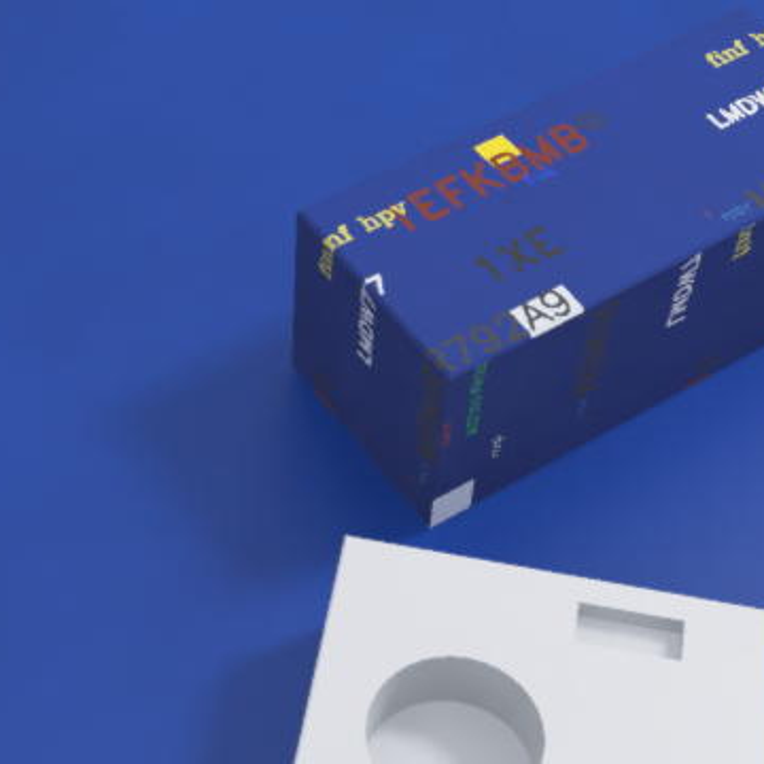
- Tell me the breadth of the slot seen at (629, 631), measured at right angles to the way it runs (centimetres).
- about 0.9 cm
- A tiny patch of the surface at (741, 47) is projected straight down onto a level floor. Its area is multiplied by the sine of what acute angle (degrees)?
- about 90°
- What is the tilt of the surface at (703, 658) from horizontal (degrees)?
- about 0°
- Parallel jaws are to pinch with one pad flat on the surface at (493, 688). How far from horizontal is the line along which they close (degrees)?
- about 0°
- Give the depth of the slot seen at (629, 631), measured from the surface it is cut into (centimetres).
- about 0.5 cm
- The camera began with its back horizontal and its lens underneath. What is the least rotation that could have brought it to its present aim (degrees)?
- about 39°
